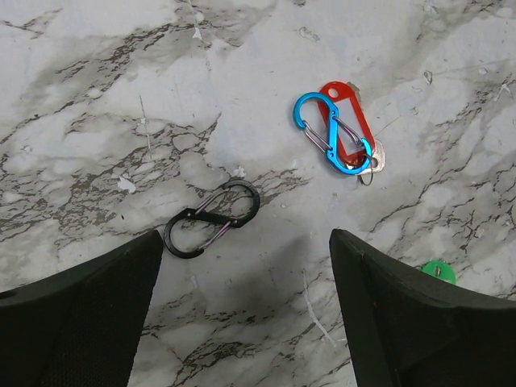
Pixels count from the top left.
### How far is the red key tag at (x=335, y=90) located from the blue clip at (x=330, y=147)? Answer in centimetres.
Somewhere around 3.5 centimetres.

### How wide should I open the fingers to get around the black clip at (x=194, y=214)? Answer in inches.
It measures about 0.8 inches.

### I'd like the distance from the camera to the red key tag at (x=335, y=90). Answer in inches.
The camera is 6.9 inches from the red key tag at (x=335, y=90).

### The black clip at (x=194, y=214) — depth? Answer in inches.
Approximately 6.1 inches.

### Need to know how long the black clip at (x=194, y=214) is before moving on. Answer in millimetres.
Roughly 52 millimetres.

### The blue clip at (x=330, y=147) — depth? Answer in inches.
I'd say 6.6 inches.

